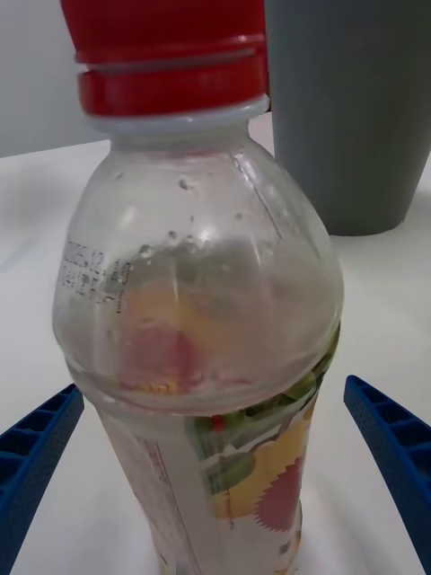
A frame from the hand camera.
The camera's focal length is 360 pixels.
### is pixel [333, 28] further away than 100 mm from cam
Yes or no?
yes

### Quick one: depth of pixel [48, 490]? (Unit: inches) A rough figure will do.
8 in.

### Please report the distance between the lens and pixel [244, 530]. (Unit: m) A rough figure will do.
It's 0.10 m away.

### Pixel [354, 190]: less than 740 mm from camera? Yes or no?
yes

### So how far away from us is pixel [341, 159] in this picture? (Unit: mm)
About 349 mm from the camera.

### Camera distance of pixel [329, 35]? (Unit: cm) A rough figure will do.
29 cm.

